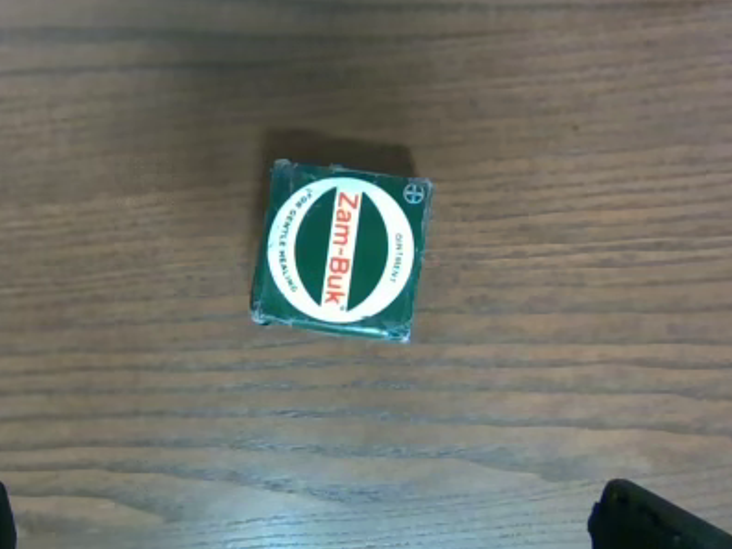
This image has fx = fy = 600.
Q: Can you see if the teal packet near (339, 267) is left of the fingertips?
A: No
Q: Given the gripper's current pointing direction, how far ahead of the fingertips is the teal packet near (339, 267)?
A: 5.6 inches
